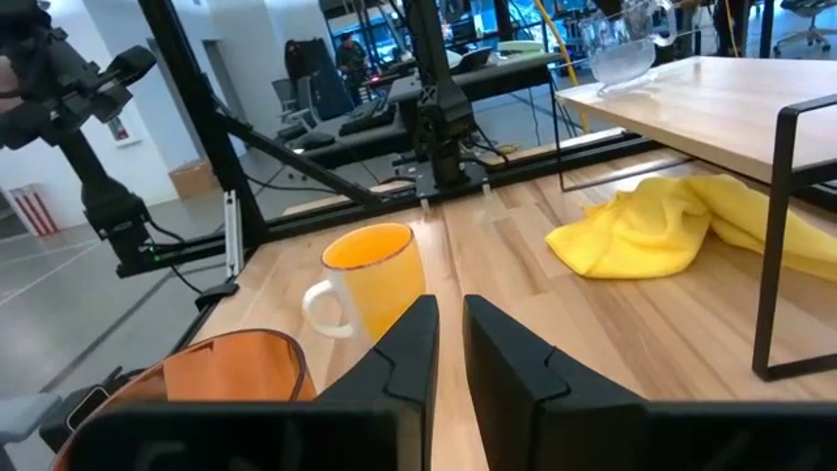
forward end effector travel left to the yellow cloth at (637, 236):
32.6 cm.
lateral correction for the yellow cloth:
Right.
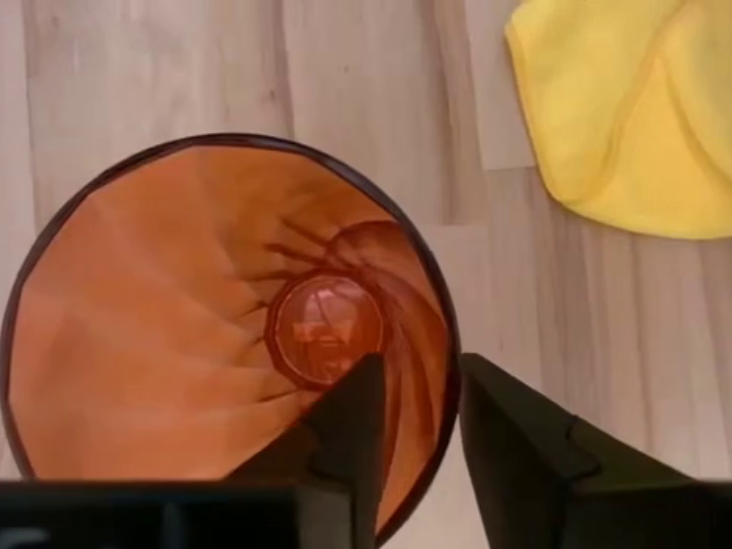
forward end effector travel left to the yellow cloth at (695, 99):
15.7 cm.
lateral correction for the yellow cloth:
Right.
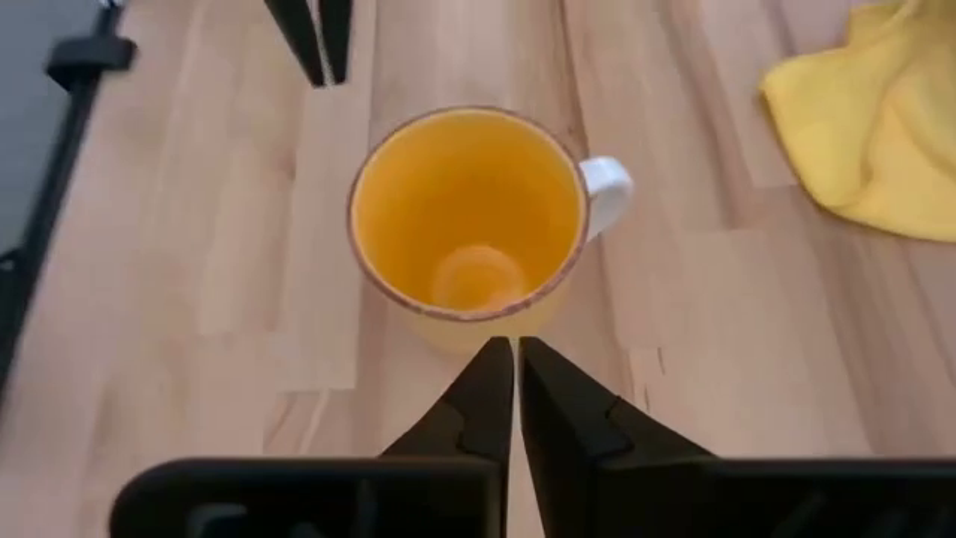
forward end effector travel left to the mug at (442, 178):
11.2 cm.
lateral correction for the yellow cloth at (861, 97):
Right.
